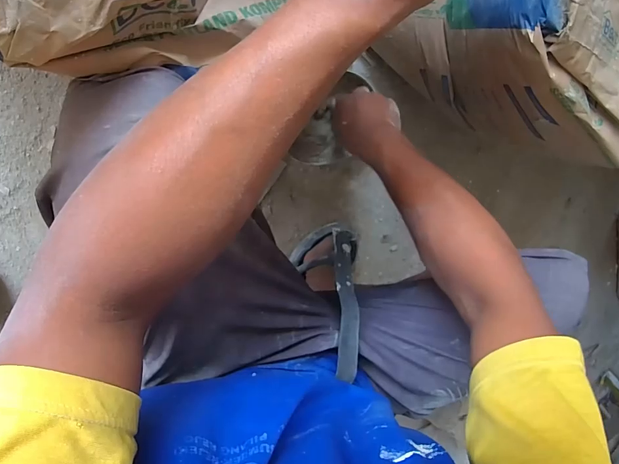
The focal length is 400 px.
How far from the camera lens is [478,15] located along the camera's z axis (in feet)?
1.212

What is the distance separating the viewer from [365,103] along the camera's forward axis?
481 mm

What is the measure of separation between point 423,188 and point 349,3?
0.746ft

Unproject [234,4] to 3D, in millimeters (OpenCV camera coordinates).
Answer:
(-48, -150, 232)

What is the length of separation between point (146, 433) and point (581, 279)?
19.35 inches

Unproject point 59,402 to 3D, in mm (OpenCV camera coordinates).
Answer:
(-105, 79, 140)

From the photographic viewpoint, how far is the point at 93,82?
22.2 cm

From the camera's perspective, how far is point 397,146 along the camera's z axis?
0.419m

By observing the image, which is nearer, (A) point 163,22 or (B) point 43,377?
(B) point 43,377

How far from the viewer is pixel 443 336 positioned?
45.4cm

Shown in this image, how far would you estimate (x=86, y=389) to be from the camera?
15.0 cm

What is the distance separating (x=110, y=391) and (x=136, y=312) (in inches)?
1.77

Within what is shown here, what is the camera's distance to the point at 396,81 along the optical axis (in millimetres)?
664

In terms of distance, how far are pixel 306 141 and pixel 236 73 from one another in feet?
1.572

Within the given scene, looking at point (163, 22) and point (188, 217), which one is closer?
point (188, 217)

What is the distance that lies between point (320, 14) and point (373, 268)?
2.287 ft

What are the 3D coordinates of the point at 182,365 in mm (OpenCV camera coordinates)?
(-115, 129, 352)

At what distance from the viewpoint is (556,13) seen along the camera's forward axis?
10.24 inches

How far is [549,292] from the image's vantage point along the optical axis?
411 mm

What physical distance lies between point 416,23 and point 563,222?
795 mm
